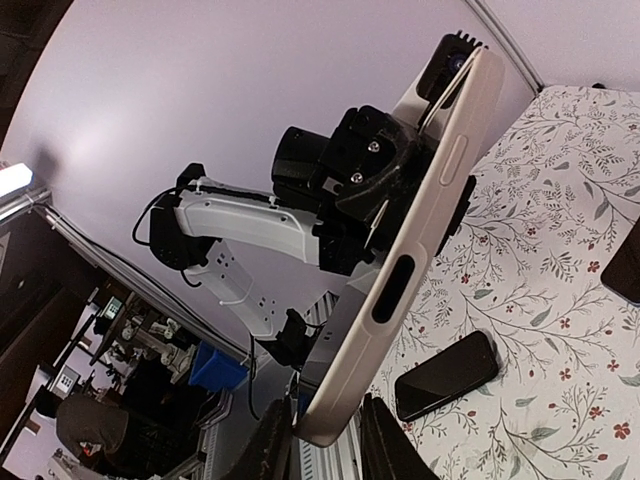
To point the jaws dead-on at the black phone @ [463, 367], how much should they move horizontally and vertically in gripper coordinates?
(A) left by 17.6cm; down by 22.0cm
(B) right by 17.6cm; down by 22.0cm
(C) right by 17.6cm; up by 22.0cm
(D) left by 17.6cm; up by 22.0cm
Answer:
B
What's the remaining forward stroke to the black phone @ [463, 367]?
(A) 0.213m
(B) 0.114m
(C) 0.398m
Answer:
A
